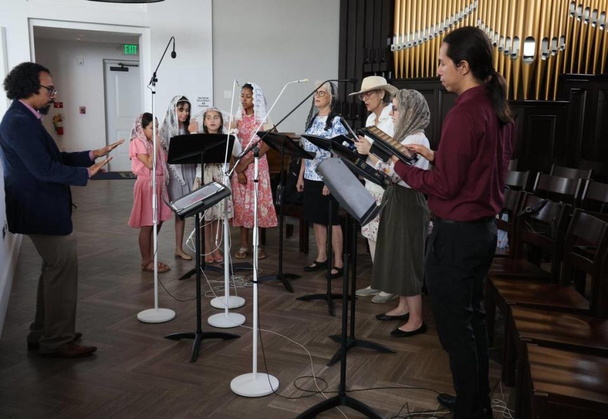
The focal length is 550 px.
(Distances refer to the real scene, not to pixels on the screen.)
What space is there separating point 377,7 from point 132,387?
593cm

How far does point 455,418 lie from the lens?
2.23 m

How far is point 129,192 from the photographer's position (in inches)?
359

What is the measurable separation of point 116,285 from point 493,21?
470cm

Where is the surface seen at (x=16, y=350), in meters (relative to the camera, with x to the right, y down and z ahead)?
(-1.62, 0.79, 3.10)

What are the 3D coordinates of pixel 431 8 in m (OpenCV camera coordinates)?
(1.50, -2.36, 6.45)

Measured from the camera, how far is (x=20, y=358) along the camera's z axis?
299cm

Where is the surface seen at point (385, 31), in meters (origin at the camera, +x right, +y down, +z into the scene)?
(1.04, -2.28, 7.04)

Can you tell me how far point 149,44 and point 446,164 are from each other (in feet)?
24.7

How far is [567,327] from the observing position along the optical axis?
7.69 ft

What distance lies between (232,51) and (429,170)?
7376mm

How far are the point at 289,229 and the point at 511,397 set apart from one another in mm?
3623

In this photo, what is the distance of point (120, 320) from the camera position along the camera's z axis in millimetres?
3566

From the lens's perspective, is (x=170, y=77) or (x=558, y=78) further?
(x=170, y=77)

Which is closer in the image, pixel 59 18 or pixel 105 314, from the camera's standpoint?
pixel 105 314

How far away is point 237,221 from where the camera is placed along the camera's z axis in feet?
16.5

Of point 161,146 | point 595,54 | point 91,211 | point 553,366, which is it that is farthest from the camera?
point 91,211

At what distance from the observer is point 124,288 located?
4223mm

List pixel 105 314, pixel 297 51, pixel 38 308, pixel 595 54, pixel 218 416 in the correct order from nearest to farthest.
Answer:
1. pixel 218 416
2. pixel 38 308
3. pixel 105 314
4. pixel 595 54
5. pixel 297 51

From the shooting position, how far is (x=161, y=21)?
27.9 ft

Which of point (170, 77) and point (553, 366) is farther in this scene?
point (170, 77)

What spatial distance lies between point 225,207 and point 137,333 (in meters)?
0.95

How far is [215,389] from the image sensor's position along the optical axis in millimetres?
2686
